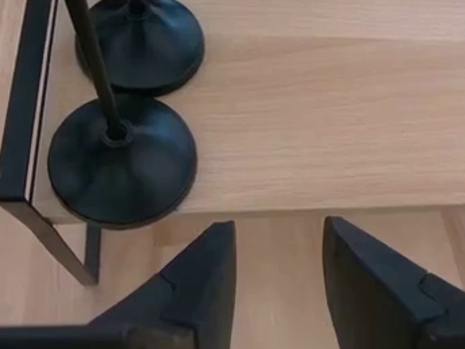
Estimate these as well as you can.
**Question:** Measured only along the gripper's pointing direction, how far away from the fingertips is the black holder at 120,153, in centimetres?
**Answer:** 8.1 cm

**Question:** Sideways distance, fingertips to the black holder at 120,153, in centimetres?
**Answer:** left: 6.4 cm

